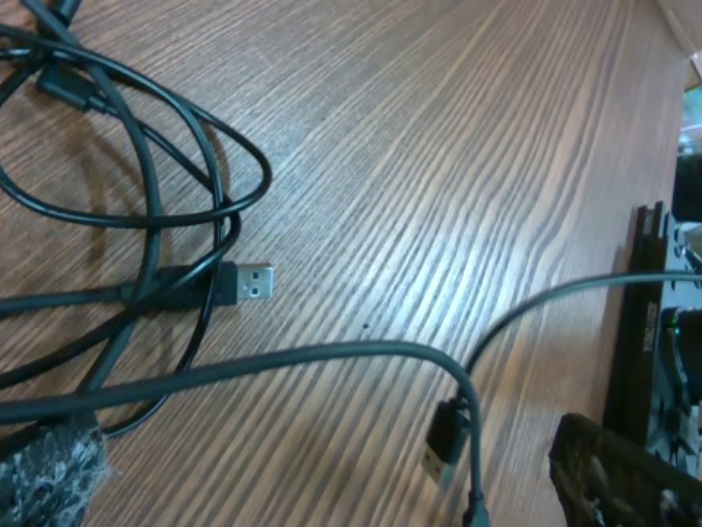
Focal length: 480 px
what depth is pixel 617,425 at
Answer in a sentence.
Answer:
It's 30.9 centimetres away.
How do pixel 351,467 and pixel 60,191 compare, which is closer to the camera? Tell me briefly.
Answer:
pixel 60,191
Taking 20 centimetres as the threshold, is pixel 13,27 beyond it from the camera? Return a boolean.
Answer:
false
